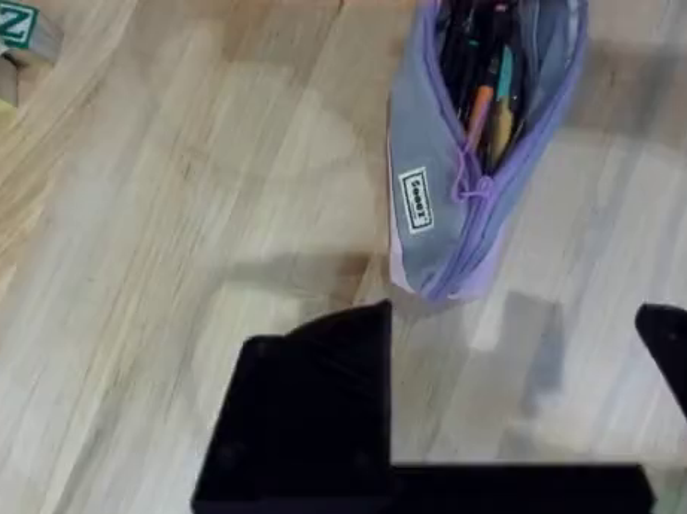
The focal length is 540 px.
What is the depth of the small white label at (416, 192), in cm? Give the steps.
True size ≈ 3.8 cm
Edges: (412, 171), (423, 229)
Apparent size = √((423 - 412)² + (229 - 171)²) = 59 px
Distance from the camera = focal length × true size / apparent size = 540 × 3.8 / 59 = 34.8 cm
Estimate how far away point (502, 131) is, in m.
0.36
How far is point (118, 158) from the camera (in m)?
0.39
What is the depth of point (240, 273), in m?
0.39
